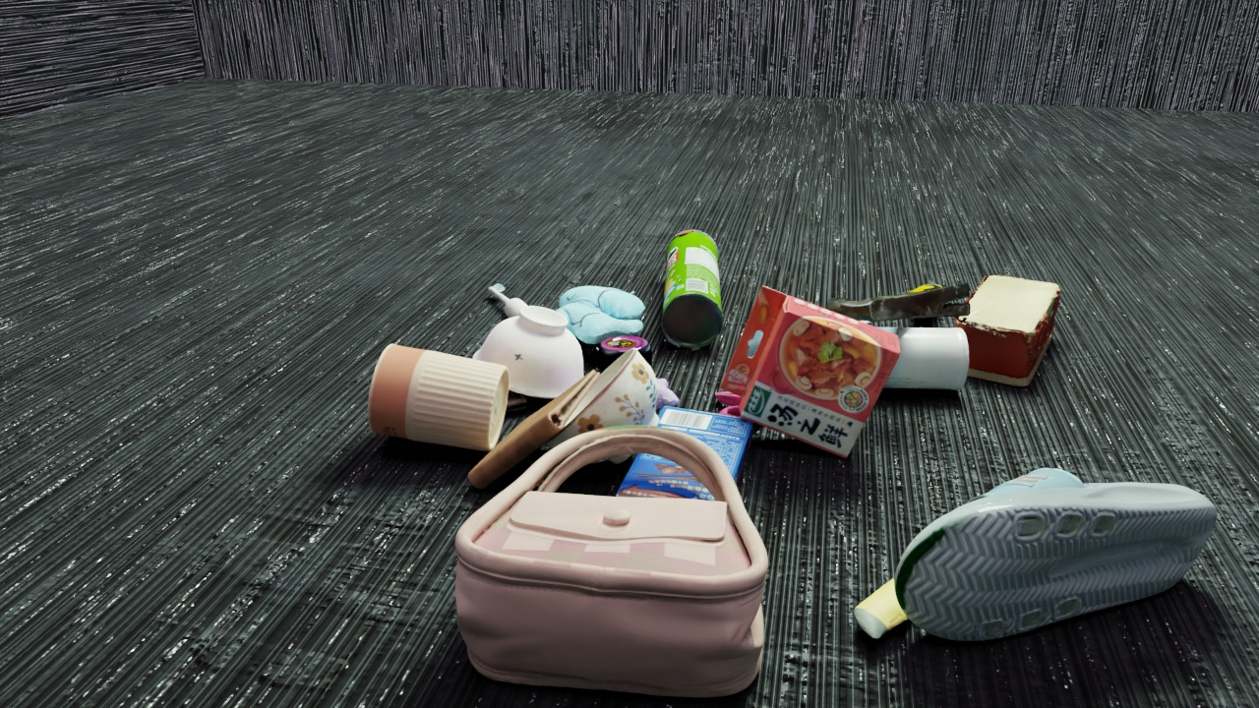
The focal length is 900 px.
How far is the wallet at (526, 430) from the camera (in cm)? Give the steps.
Edge pixels: (467, 475), (598, 377)
True size parallel to the image plane ≈ 14.0 cm
Size in the image = √((598 - 467)² + (475 - 377)²) = 164 px
Depth = focal length · true size / size in the image = 900 · 14.0 / 164 = 76.8 cm
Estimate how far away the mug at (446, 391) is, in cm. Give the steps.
Edge pixels: (370, 386), (506, 409)
True size parallel to the image plane ≈ 12.5 cm
Size in the image = √((506 - 370)² + (409 - 386)²) = 138 px
Depth = focal length · true size / size in the image = 900 · 12.5 / 138 = 81.5 cm
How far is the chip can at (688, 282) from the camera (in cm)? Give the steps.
Edge pixels: (692, 229), (692, 349)
True size parallel to the image plane ≈ 14.5 cm
Size in the image = 349 - 229 = 120 px
Depth = focal length · true size / size in the image = 900 · 14.5 / 120 = 108.8 cm
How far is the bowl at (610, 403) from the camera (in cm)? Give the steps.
Edge pixels: (548, 443), (657, 420)
True size parallel to the image plane ≈ 9.7 cm
Size in the image = √((657 - 548)² + (443 - 420)²) = 111 px
Depth = focal length · true size / size in the image = 900 · 9.7 / 111 = 78.6 cm
